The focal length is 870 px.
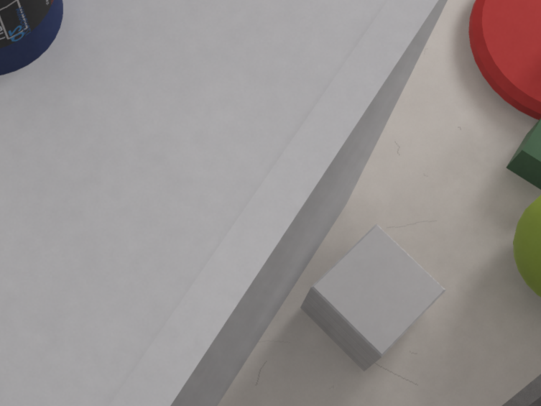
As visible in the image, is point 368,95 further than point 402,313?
No

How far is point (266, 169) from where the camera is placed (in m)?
0.26

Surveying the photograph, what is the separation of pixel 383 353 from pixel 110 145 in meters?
0.25

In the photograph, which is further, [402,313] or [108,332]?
[402,313]

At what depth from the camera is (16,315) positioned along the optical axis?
240 mm

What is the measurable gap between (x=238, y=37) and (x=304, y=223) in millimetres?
69

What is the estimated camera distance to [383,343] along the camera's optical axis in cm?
46.2

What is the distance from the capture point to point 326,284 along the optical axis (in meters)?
0.47

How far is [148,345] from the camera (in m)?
0.24

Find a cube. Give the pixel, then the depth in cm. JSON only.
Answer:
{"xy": [371, 297], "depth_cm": 47.0}

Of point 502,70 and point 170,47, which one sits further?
point 502,70

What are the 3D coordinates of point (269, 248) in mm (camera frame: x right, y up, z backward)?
(0, -13, -252)

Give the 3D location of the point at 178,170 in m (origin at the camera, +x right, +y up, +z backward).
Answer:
(-0.027, 0.010, -0.258)

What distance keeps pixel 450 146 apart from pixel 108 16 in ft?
1.10

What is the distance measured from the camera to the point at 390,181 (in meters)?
0.55

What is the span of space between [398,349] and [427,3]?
0.28 meters

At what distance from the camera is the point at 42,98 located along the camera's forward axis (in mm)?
262

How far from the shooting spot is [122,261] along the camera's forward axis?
9.75 inches
